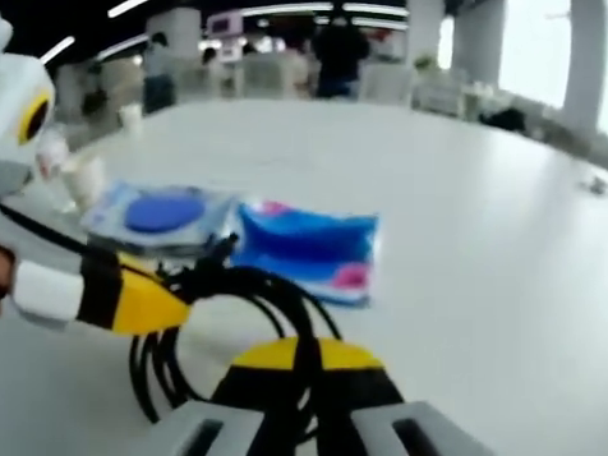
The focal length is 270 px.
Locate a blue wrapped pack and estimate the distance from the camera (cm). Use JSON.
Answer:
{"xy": [314, 248], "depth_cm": 23.5}

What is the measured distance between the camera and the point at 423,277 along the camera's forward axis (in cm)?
22.4

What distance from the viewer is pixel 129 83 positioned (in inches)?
140.88

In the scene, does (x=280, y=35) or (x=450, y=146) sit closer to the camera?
(x=450, y=146)

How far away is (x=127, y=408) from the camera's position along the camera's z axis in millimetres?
120

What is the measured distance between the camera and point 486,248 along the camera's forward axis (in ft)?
0.829

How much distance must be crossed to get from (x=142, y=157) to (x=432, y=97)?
3.040 meters

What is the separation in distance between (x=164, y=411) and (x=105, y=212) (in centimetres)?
27.1

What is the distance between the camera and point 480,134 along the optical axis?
660 mm

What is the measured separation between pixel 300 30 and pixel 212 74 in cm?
120.5

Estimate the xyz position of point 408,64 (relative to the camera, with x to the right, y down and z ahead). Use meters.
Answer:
(2.034, -3.169, 4.301)

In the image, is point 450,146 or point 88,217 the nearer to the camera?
point 88,217

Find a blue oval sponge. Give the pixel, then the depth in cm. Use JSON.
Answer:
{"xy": [161, 215], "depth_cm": 27.8}

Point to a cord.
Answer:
(225,281)

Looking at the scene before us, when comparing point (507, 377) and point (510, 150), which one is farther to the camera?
point (510, 150)

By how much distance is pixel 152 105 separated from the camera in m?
2.906

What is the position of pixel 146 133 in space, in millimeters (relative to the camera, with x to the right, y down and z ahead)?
(-446, -264, 639)

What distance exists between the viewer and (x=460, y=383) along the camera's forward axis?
140 mm

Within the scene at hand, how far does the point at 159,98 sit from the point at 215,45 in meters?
1.015

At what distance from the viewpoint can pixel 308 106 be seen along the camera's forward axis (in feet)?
2.677

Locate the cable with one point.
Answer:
[266,286]
